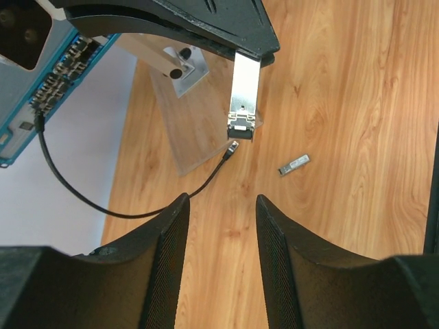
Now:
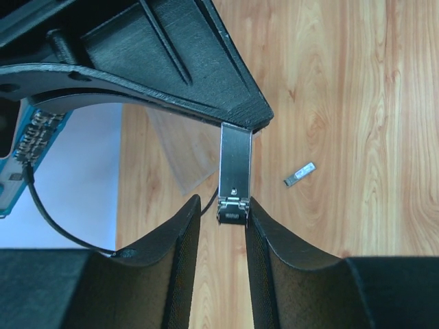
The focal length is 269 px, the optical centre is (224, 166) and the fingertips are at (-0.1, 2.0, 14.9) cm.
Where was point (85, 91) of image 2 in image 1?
[119, 12]
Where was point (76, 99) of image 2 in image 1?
[109, 21]
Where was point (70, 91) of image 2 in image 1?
[105, 9]
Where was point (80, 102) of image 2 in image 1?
[113, 26]
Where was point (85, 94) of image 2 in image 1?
[118, 17]
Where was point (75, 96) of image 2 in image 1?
[109, 17]
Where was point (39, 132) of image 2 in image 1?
[57, 83]
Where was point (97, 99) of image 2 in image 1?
[129, 25]
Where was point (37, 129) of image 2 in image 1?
[56, 79]
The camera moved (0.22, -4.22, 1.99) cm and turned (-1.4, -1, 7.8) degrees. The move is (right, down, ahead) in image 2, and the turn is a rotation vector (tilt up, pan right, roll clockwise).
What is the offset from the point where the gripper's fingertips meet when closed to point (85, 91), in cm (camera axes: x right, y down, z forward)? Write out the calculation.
Match in image 1: (119, 12)
Lens distortion: small
Corrected for the turn = (119, 12) rotated by (1.4, 1, -7.8) degrees = (103, 20)
Shift in y = 20 - 91 = -71 px
Pixels from centre = 20 - 166 = -146 px
Depth = (focal length * move down - pixels from centre * move ahead) / shift = (269 * (-4.22) - (-146) * 1.99) / (-71) = (-1135.18 - (-290.54)) / (-71) = -844.64 / (-71) = 11.9 cm
Right of the camera = (x - centre x) * depth / focal length = (85 - 224) * 11.9 / 269 = -6.1 cm
Down from the camera = (y - centre y) * depth / focal length = (91 - 166) * 11.9 / 269 = -3.3 cm
From the fingertips = (right, down, depth) - fingertips = (-6.1, -3.3, 11.9) - (-0.1, 2.0, 14.9) = (-6.0, -5.3, -3.0) cm
Would closing now pinch that exact spot? no
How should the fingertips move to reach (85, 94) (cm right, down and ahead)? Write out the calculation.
Match in image 1: (118, 17)
Lens distortion: small
Corrected for the turn = (118, 17) rotated by (1.4, 1, -7.8) degrees = (102, 25)
Shift in y = 25 - 94 = -69 px
Pixels from centre = 25 - 166 = -141 px
Depth = (focal length * move down - pixels from centre * move ahead) / shift = (269 * (-4.22) - (-141) * 1.99) / (-69) = (-1135.18 - (-280.59)) / (-69) = -854.59 / (-69) = 12.4 cm
Right of the camera = (x - centre x) * depth / focal length = (85 - 224) * 12.4 / 269 = -6.4 cm
Down from the camera = (y - centre y) * depth / focal length = (94 - 166) * 12.4 / 269 = -3.3 cm
From the fingertips = (right, down, depth) - fingertips = (-6.4, -3.3, 12.4) - (-0.1, 2.0, 14.9) = (-6.3, -5.3, -2.5) cm
Would closing now pinch that exact spot? no
